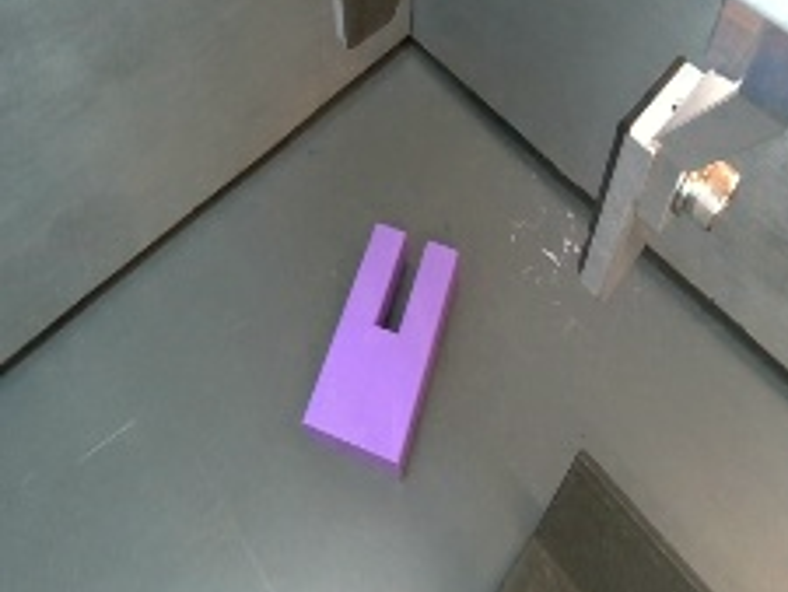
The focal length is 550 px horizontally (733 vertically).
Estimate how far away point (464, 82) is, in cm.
40.4
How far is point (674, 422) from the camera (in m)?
0.293
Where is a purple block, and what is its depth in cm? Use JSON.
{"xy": [372, 387], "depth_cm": 28.1}
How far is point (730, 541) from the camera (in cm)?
26.6
